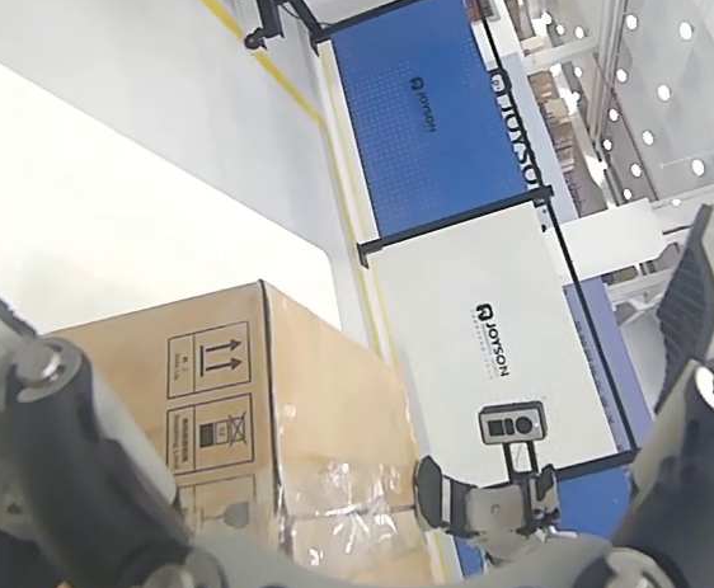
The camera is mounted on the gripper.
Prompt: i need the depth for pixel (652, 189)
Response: Estimated at 552 centimeters.

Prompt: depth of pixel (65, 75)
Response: It's 144 centimeters away.

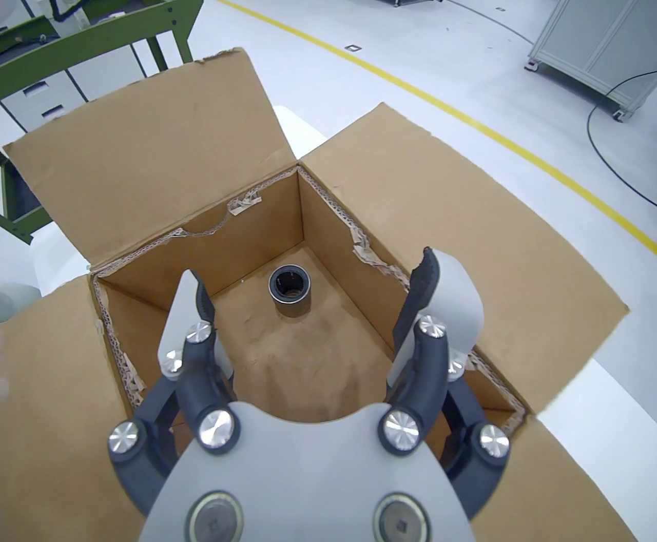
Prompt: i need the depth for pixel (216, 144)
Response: Estimated at 23 centimeters.

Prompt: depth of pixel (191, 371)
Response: It's 7 centimeters away.

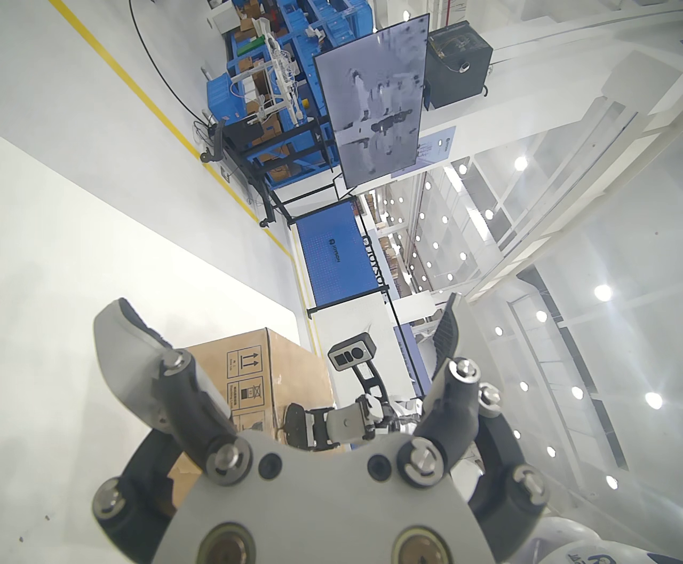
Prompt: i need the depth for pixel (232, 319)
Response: Estimated at 55 centimeters.

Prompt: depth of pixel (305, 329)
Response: It's 313 centimeters away.

